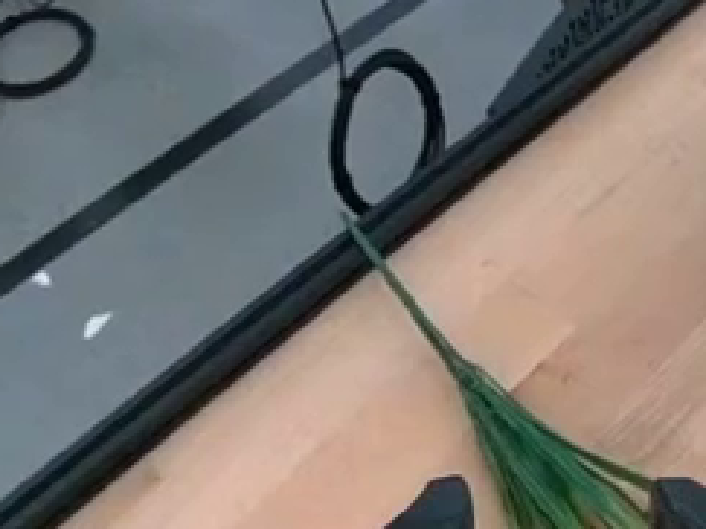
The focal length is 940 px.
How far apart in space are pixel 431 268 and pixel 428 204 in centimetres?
4.1

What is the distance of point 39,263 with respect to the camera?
1918 millimetres

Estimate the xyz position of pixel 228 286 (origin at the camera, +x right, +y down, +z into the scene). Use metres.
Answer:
(-0.224, 0.044, 1.790)

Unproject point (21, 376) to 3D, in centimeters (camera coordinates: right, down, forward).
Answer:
(-58.0, 20.3, 173.7)

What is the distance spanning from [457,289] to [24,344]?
4.689ft

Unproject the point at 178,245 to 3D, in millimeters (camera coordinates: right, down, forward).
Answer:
(-328, -31, 1884)

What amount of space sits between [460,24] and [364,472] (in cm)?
190.5

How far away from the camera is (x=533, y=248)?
527 mm

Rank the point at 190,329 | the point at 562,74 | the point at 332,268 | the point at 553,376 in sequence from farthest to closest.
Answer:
the point at 190,329
the point at 562,74
the point at 332,268
the point at 553,376

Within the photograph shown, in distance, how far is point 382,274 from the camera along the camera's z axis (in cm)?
51.1

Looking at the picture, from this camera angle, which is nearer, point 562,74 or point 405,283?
point 405,283

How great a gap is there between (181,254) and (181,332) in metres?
0.198

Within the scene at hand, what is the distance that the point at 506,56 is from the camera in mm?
2120

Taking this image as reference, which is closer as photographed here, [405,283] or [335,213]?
[405,283]

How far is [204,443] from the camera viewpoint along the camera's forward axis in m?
0.483

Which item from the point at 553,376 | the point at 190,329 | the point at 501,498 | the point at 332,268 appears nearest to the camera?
the point at 501,498

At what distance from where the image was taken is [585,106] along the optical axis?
0.598 meters

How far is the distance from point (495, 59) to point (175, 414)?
5.778 feet

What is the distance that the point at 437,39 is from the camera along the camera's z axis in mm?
2201

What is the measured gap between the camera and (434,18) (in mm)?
2253

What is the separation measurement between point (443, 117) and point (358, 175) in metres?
0.286

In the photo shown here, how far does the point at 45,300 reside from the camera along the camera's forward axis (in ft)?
6.067

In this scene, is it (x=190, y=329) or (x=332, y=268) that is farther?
(x=190, y=329)
